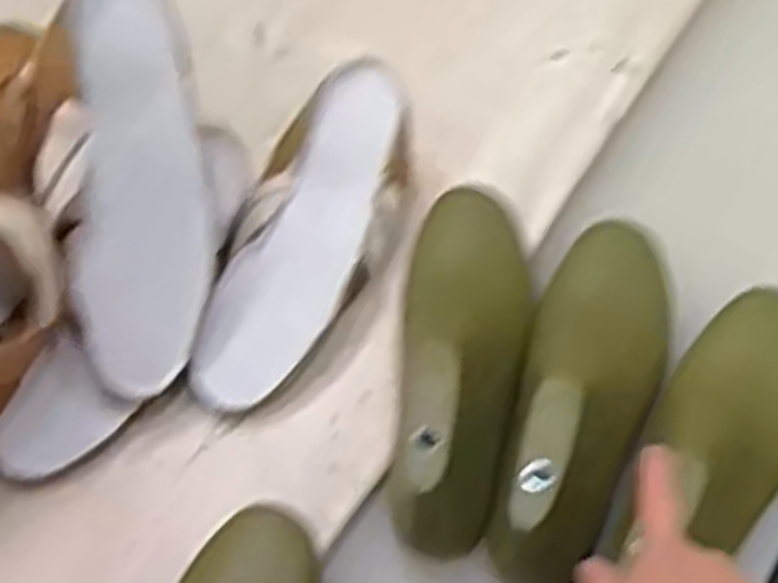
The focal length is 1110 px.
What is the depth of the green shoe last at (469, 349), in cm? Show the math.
Opposite edges: (476, 187), (441, 558)
True span: about 22.7 cm
Span in the image = sqrt((476 - 441)^2 + (558 - 187)^2) = 373 px
Depth = focal length * true span / span in the image = 1110 * 22.7 / 373 = 67.6 cm
